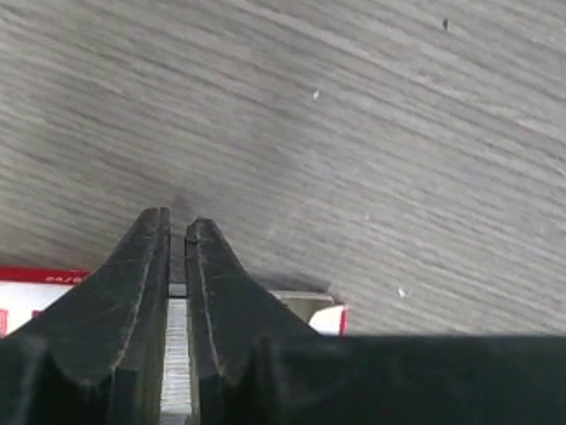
1. Of the spot at <392, 265> and the spot at <42, 54>, which lies nearer to the camera?
(A) the spot at <42, 54> (B) the spot at <392, 265>
A
2. Say whether the spot at <72, 180> sits closer to the lens than the spot at <128, 371> does.
(A) No (B) Yes
A
3. Let me know whether the spot at <370, 310> is farther from the camera than 30 cm.
(A) Yes (B) No
B
4. distance from camera to the spot at <418, 262>?
(A) 10.2 cm (B) 6.0 cm (C) 17.5 cm
C
5. Say the depth of the spot at <525, 223>.
(A) 30.4 cm (B) 10.6 cm (C) 18.0 cm (D) 6.3 cm
C
